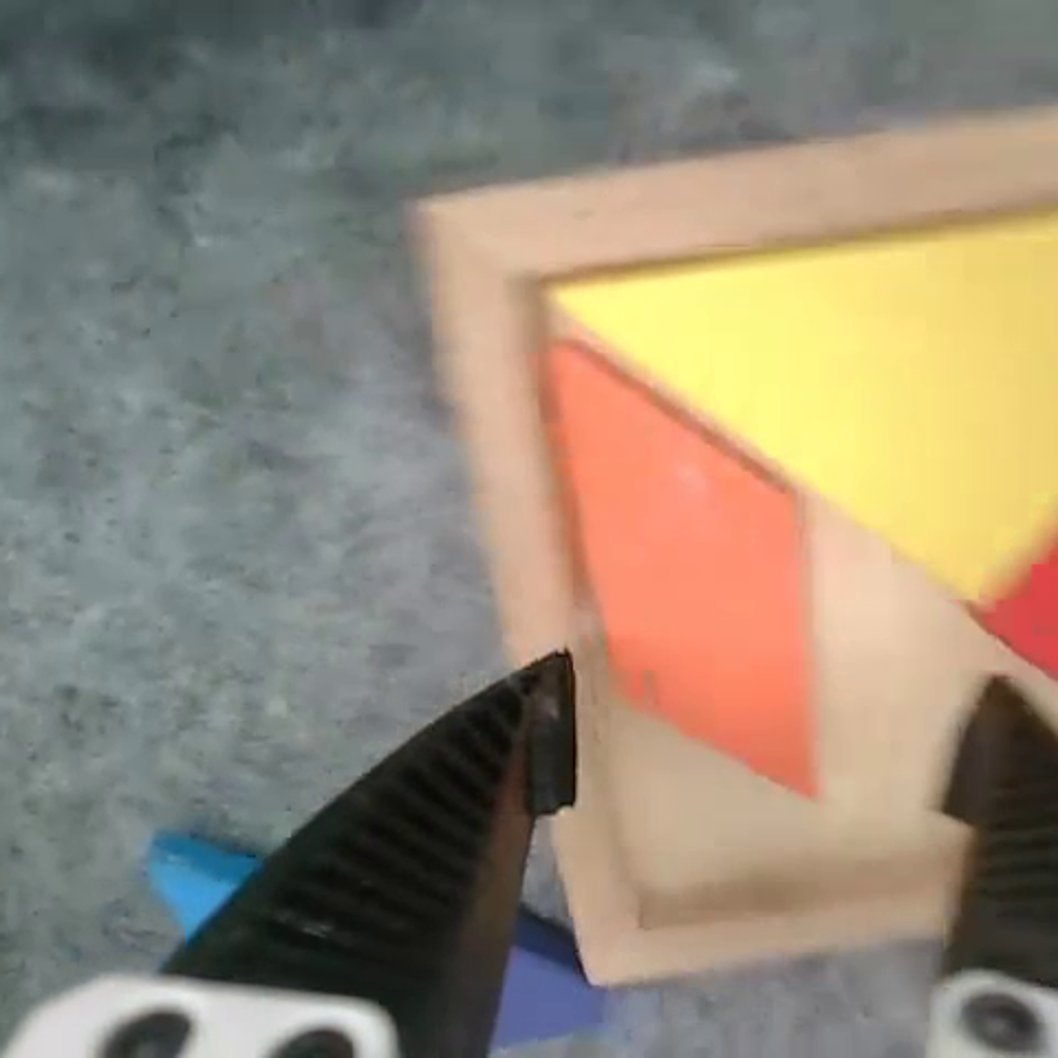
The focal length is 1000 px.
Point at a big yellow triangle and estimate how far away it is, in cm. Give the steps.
Location: (964, 380)
Opposite edges: (951, 228), (1003, 585)
Apparent size = √((1003 - 951)² + (585 - 228)²) = 361 px
True size ≈ 4.8 cm
Distance from the camera = focal length × true size / apparent size = 1000 × 4.8 / 361 = 13.3 cm
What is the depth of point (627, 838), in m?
0.15
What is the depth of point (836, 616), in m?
0.14
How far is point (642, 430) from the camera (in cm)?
12.4
